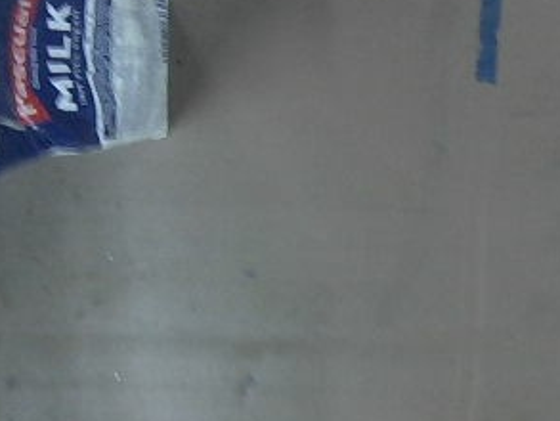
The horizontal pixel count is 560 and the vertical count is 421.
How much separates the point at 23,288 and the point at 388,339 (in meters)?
0.19

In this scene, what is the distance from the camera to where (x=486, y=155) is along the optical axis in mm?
446

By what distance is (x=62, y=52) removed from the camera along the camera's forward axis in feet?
1.05

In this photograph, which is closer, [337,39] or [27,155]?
[27,155]

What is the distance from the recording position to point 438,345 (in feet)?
1.52

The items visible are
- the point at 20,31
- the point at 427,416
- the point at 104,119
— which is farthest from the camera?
the point at 427,416

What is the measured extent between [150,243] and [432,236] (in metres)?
0.15

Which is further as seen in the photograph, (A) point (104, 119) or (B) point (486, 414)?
(B) point (486, 414)

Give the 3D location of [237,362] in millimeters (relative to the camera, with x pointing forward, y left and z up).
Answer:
(472, 22, -81)

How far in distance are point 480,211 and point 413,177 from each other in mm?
39

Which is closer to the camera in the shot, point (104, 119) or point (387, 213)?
point (104, 119)

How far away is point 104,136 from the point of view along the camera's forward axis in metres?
0.36

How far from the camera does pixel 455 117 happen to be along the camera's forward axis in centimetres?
44.5

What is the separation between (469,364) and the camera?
18.18 inches

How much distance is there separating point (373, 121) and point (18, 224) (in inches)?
7.50

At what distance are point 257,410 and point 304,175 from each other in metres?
0.13

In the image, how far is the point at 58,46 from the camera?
1.047ft

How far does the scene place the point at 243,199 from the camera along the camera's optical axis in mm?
460

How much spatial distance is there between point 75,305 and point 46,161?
0.08m

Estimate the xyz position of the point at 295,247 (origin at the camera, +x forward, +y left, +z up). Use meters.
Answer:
(0.461, -0.008, -0.019)

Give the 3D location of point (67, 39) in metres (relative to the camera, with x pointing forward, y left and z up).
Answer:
(0.326, 0.074, 0.060)

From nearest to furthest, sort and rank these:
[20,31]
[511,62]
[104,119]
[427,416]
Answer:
[20,31] < [104,119] < [511,62] < [427,416]

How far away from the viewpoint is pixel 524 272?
45.3 centimetres
